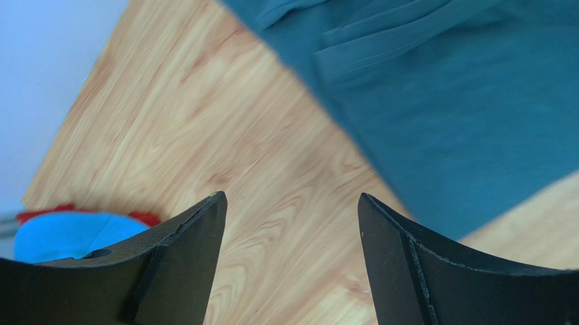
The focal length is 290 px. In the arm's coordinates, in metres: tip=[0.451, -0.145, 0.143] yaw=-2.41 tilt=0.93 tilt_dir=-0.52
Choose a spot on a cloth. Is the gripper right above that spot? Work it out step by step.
Cloth: at (441, 77)
Spot straight below the gripper: (348, 185)
Offset right in the image ≈ 0.074 m
Offset up in the image ≈ 0.090 m
Image right, in the arm's axes = (cos(yaw), sin(yaw)) = (cos(-2.41), sin(-2.41)) = (-0.744, -0.668)
Image up, in the arm's axes = (-sin(yaw), cos(yaw)) = (0.668, -0.744)
Move = offset right * image right + offset up * image up = 0.074 * (-0.744, -0.668) + 0.090 * (0.668, -0.744) = (0.005, -0.116) m
Goal = tip + move = (0.451, -0.145) + (0.005, -0.116) = (0.456, -0.261) m
Distance to move = sqrt(0.005^2 + (-0.116)^2) = 0.116 m
Lined up (within 0.02 m)? 0.116 >= 0.02, so no
